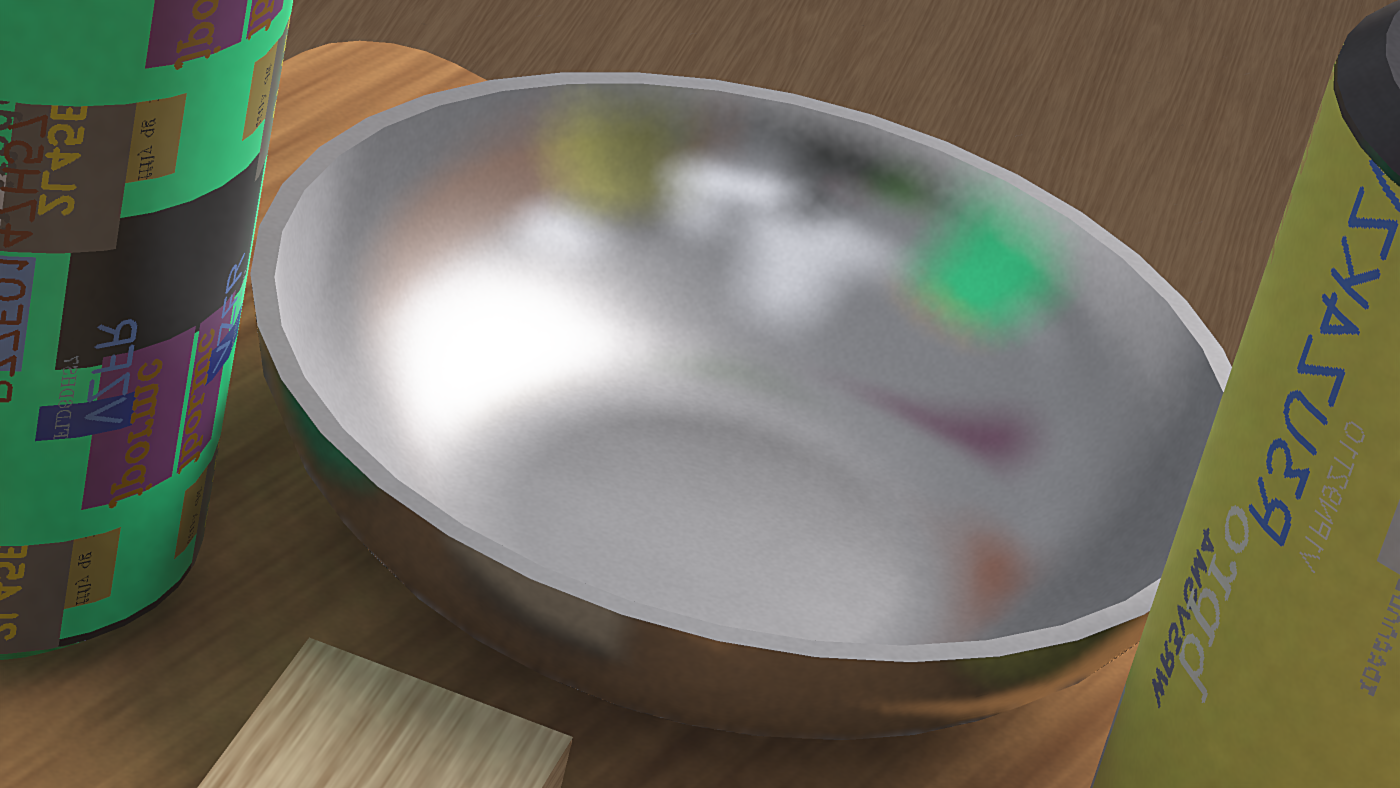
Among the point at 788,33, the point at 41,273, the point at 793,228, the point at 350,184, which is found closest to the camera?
the point at 41,273

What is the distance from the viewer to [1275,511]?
415 millimetres

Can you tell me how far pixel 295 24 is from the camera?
2116 mm

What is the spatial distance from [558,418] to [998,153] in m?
1.643

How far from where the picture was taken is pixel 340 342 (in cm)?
51.1

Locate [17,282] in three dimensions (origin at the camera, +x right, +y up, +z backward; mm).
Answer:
(-75, 12, -432)

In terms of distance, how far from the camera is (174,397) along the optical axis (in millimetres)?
455

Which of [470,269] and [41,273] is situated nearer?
[41,273]

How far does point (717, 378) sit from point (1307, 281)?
5.92 inches

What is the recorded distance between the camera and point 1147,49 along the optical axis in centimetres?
229.7

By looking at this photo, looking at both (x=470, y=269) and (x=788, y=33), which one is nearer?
(x=470, y=269)

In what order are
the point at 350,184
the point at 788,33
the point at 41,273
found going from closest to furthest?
the point at 41,273, the point at 350,184, the point at 788,33

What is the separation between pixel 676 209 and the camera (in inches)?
21.68

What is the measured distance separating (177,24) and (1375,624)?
0.142 m

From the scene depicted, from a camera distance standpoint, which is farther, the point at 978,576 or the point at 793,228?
the point at 793,228

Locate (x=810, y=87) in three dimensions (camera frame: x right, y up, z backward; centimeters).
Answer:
(6.1, 17.0, -217.6)

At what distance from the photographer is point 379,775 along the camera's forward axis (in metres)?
0.440

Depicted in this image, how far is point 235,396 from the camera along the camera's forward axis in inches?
20.71

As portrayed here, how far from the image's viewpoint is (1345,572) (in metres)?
0.409

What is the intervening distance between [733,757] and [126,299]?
0.099m

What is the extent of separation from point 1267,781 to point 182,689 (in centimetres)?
13.3

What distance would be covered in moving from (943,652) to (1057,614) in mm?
57

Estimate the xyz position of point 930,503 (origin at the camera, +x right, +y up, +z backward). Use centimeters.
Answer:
(3.1, -1.5, -53.1)
